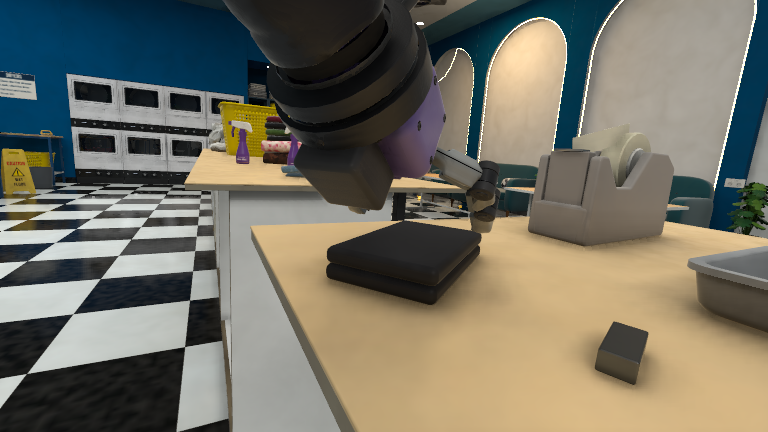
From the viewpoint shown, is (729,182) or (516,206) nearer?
(729,182)

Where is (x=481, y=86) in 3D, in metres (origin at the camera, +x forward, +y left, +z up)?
(6.543, -1.864, 2.475)

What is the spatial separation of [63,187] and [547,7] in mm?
8244

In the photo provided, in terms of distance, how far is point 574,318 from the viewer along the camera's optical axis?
18.8 cm

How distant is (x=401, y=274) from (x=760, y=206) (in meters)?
4.346

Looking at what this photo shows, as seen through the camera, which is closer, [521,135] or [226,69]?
[521,135]

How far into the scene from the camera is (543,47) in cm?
543.8

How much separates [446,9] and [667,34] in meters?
3.382

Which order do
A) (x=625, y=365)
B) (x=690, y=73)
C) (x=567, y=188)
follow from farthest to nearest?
1. (x=690, y=73)
2. (x=567, y=188)
3. (x=625, y=365)

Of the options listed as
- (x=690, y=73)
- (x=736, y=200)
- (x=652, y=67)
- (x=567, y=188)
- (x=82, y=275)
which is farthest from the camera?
(x=652, y=67)

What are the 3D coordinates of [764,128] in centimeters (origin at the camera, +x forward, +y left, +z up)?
(330.8, -367.6, 84.5)

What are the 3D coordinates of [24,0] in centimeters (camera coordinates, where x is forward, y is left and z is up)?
(554.7, 582.5, 349.2)

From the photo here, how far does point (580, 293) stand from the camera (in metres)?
0.226

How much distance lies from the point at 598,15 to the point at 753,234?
10.495ft

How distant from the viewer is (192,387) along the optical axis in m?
1.237

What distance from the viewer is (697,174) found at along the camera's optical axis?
3.764 metres

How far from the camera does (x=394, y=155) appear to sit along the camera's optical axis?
5.99 inches

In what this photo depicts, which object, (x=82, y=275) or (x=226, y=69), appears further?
(x=226, y=69)

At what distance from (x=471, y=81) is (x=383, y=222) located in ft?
23.861

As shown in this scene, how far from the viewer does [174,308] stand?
5.943 ft

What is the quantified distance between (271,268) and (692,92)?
517.2 cm

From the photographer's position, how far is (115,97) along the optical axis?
6.224 m

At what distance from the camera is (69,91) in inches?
233.48
